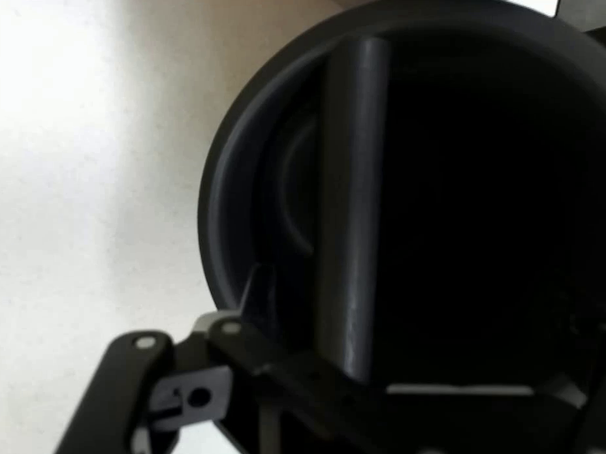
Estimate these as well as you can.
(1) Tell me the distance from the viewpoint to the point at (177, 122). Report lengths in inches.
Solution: About 12.5 in from the camera.
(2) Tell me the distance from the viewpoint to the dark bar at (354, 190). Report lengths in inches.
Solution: About 5.8 in from the camera.
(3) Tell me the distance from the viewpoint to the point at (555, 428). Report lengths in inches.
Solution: About 3.3 in from the camera.
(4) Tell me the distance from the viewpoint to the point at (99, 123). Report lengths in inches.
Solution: About 12.5 in from the camera.
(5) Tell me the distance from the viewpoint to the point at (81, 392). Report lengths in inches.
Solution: About 14.3 in from the camera.
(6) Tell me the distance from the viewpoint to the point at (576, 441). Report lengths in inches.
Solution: About 2.8 in from the camera.
